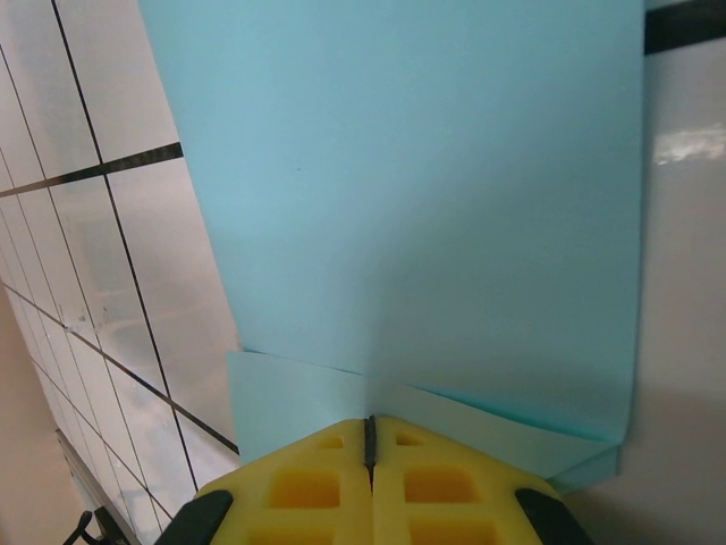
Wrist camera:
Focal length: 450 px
what is distance of the spot at pixel <389, 382> to the camera
Options: 163 mm | 306 mm | 86 mm | 575 mm
86 mm
Which of the spot at pixel <89, 410> and the spot at pixel <275, 512> is at the front, depth-wise?
Options: the spot at pixel <275, 512> | the spot at pixel <89, 410>
the spot at pixel <275, 512>
Which has more distance from the camera: the spot at pixel <623, 472> or the spot at pixel <368, 433>?
Options: the spot at pixel <368, 433> | the spot at pixel <623, 472>
the spot at pixel <368, 433>
More than 40 mm between the camera and the spot at pixel <478, 471>?
Options: Yes | No
Yes
What distance is the spot at pixel <458, 172> from the camera at?
Options: 62 mm | 29 mm
62 mm
Tell me how far it is between the spot at pixel <458, 172> and the spot at pixel <478, 471>.
Options: 15 mm | 26 mm | 44 mm | 9 mm
44 mm
